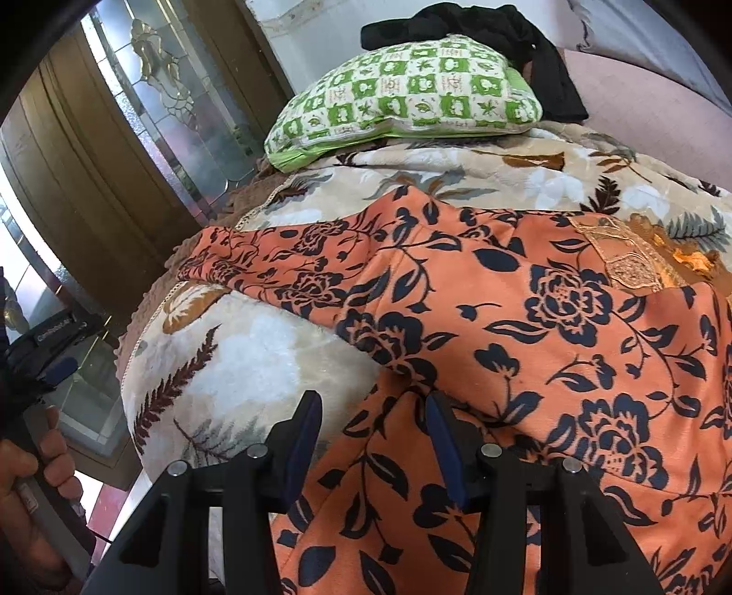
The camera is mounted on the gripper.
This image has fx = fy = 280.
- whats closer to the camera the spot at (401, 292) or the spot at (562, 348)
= spot at (562, 348)
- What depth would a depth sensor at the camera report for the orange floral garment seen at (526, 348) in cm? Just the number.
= 15
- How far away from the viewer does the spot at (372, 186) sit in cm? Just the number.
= 36
